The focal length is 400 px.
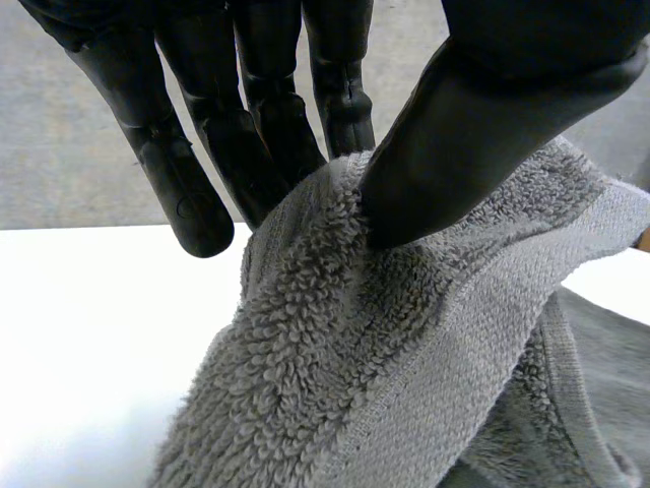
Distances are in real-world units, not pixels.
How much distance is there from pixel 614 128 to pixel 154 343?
1.20 meters

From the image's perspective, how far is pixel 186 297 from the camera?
1.444 feet

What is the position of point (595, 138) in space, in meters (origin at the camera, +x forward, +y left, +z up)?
(1.027, -0.701, 0.283)

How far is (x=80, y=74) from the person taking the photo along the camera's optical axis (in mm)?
554

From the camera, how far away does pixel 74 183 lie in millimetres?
592

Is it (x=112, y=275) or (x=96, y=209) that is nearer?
(x=112, y=275)

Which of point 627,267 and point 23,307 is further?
point 627,267

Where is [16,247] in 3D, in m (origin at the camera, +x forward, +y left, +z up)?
(0.523, 0.410, 0.000)

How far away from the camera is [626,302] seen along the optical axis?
495 mm

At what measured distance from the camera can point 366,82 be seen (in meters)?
0.73

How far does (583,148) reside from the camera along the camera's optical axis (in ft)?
3.37

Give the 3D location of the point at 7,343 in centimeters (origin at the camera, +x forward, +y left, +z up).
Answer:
(35.1, 28.3, -8.5)

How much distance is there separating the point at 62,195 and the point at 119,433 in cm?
45.0

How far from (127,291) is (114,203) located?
24.3 centimetres

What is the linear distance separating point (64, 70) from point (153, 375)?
467 mm

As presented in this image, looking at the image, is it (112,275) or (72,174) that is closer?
(112,275)

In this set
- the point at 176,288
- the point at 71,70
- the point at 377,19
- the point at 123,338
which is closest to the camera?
the point at 123,338

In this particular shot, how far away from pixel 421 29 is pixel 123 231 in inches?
25.12

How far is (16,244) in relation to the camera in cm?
53.3

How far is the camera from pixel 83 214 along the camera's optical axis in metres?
0.61

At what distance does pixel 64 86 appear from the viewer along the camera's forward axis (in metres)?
0.55

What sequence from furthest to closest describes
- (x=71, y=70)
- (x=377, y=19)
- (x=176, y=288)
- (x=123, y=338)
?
(x=377, y=19)
(x=71, y=70)
(x=176, y=288)
(x=123, y=338)

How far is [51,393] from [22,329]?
10.4cm
